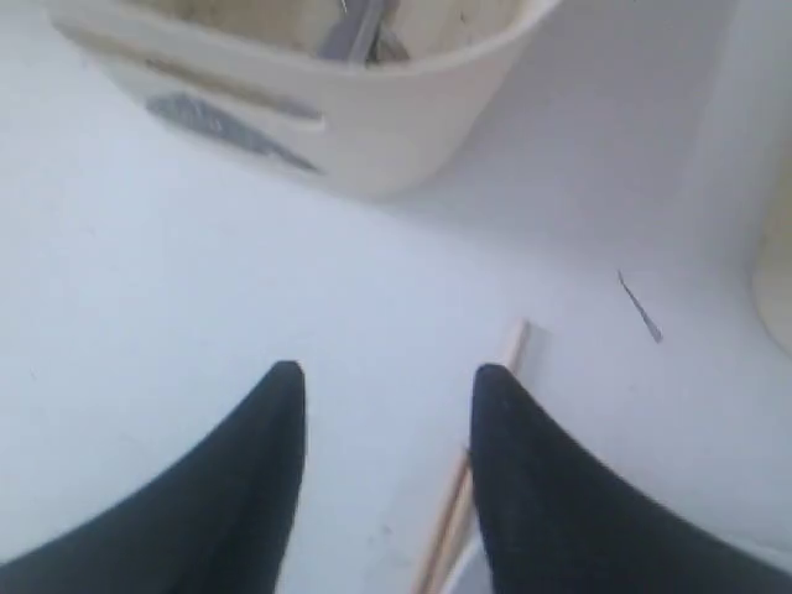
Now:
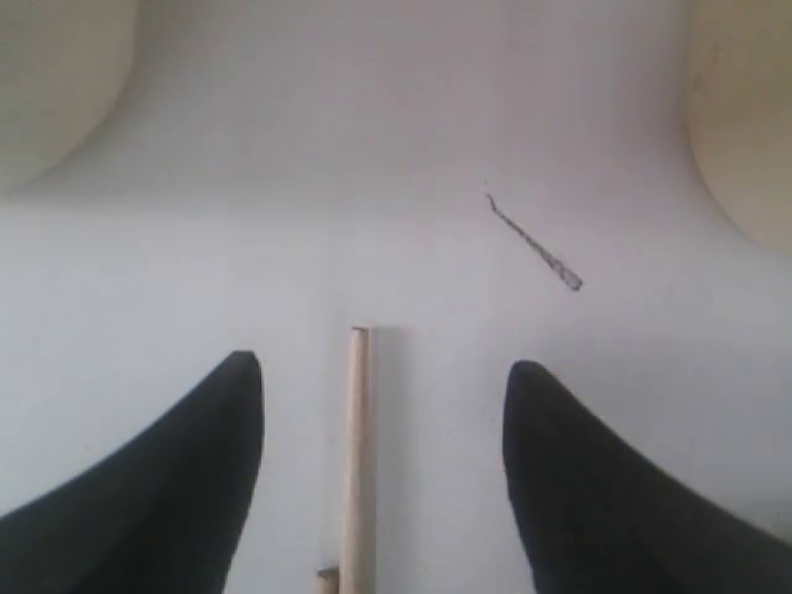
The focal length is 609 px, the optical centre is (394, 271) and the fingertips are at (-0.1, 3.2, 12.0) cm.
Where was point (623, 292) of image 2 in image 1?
[688, 352]
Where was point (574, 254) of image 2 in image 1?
[664, 320]
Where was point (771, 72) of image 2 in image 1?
out of view
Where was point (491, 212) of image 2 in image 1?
[618, 281]
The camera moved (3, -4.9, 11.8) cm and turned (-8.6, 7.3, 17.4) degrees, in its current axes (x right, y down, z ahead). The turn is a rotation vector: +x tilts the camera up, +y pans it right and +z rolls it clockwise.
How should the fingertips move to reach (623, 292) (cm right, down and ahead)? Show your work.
In image 1: (688, 352)
Lens distortion: small
With the camera's turn undone = (688, 352) rotated by (8.6, -7.3, -17.4) degrees = (595, 184)
Parallax in y = 184 - 292 = -108 px
Pixels from centre = 184 - 271 = -87 px
Depth = (focal length × move down - pixels from centre × move ahead) / parallax = (609 × (-4.9) - (-87) × 11.8) / (-108) = (-2984.1 - (-1026.6)) / (-108) = -1957.5 / (-108) = 18.1 cm
Right of the camera = (x - centre x) × depth / focal length = (623 - 394) × 18.1 / 609 = 6.8 cm
Down from the camera = (y - centre y) × depth / focal length = (292 - 271) × 18.1 / 609 = 0.6 cm
Offset = (right, down, depth) - fingertips = (6.8, 0.6, 18.1) - (-0.1, 3.2, 12.0) = (6.9, -2.6, 6.1) cm
Between the fingers? no
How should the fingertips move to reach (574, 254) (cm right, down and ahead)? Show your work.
In image 1: (664, 320)
Lens distortion: small
With the camera's turn undone = (664, 320) rotated by (8.6, -7.3, -17.4) degrees = (567, 161)
Parallax in y = 161 - 254 = -93 px
Pixels from centre = 161 - 271 = -110 px
Depth = (focal length × move down - pixels from centre × move ahead) / parallax = (609 × (-4.9) - (-110) × 11.8) / (-93) = (-2984.1 - (-1298)) / (-93) = -1686.1 / (-93) = 18.1 cm
Right of the camera = (x - centre x) × depth / focal length = (574 - 394) × 18.1 / 609 = 5.3 cm
Down from the camera = (y - centre y) × depth / focal length = (254 - 271) × 18.1 / 609 = -0.5 cm
Offset = (right, down, depth) - fingertips = (5.3, -0.5, 18.1) - (-0.1, 3.2, 12.0) = (5.4, -3.7, 6.1) cm
Between the fingers? no
